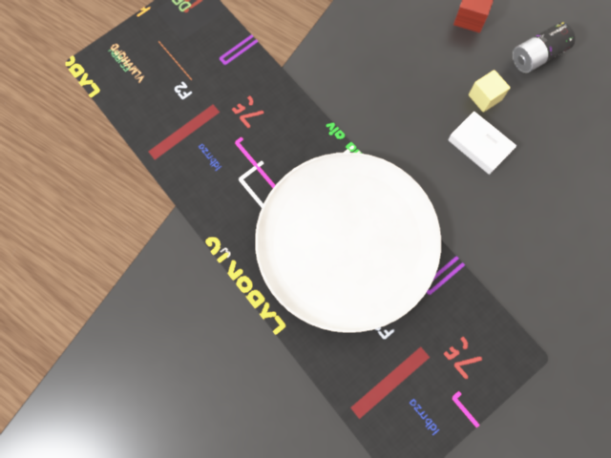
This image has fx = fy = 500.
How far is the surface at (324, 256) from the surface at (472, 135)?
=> 21.6 cm
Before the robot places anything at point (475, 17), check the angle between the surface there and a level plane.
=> 90 deg
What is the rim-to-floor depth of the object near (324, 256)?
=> 1.5 cm
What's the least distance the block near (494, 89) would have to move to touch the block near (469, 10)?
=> 6.9 cm
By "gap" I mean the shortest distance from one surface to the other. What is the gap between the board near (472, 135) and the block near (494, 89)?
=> 1.6 cm
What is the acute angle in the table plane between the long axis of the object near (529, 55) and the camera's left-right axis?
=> 30 deg
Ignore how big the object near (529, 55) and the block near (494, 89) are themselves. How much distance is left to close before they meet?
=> 4.1 cm
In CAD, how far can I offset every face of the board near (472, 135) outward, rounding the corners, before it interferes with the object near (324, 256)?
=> 7.3 cm
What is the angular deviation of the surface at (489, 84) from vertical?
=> 90 deg
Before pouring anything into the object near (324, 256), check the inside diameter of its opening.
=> 19.4 cm
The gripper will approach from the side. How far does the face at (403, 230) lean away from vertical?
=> 90 deg
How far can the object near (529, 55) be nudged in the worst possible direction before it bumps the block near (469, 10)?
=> 4.7 cm
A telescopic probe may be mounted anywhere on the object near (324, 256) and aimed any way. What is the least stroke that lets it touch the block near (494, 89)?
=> 12.8 cm
